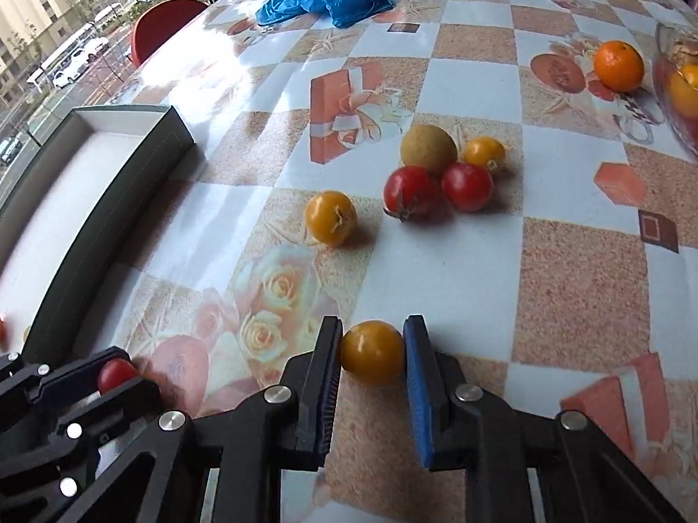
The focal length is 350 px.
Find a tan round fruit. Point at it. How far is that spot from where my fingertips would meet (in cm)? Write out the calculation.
Where the fingertips would meet: at (373, 336), depth ≈ 12.9 cm
Tan round fruit: at (428, 148), depth ≈ 15.1 cm
Ahead = object depth - fingertip depth = 15.1 - 12.9 = 2.2 cm
Right of the fingertips ≈ 2.5 cm
Down from the fingertips ≈ -7.7 cm
Distance = √(ahead² + right² + down²) = √(2.2² + 2.5² + (-7.7)²) = 8.4 cm
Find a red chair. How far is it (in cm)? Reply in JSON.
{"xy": [162, 22], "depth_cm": 71.4}
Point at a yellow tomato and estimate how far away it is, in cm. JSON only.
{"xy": [372, 351], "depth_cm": 10.7}
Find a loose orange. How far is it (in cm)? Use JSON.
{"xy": [617, 66], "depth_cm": 16.6}
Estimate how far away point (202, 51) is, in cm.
32.3
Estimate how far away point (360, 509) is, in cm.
9.8
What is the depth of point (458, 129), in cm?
18.3
